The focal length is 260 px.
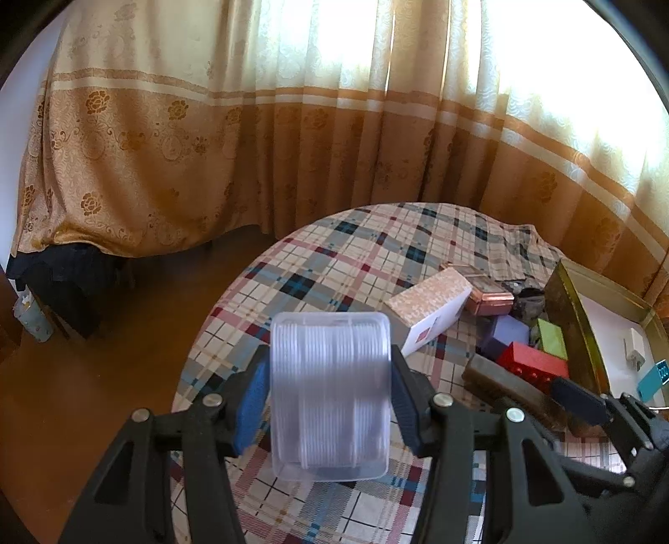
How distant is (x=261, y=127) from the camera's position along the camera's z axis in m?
0.896

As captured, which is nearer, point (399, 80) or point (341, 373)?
point (341, 373)

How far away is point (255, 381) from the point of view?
8.9cm

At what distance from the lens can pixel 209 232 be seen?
1051 mm

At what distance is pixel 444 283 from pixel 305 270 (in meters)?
0.116

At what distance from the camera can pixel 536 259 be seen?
28.4 cm

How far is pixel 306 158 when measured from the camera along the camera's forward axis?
2.691 ft

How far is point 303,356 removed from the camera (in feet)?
0.340

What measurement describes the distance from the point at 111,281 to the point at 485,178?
1.217 meters

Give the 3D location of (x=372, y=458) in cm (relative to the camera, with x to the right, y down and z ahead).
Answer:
(2.0, 7.5, 9.2)

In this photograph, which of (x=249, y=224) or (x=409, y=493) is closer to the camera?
(x=409, y=493)

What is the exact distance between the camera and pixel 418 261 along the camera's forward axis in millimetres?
254

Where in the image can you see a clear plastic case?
(330, 393)

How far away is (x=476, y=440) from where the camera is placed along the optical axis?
0.205ft

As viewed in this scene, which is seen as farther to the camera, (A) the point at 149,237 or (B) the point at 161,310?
(B) the point at 161,310

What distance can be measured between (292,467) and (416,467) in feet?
0.235

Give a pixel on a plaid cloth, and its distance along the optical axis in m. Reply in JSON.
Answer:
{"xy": [335, 260], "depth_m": 0.237}

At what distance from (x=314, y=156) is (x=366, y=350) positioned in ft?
2.771

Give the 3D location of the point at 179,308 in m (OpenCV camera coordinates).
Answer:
(-0.627, 0.094, 0.955)
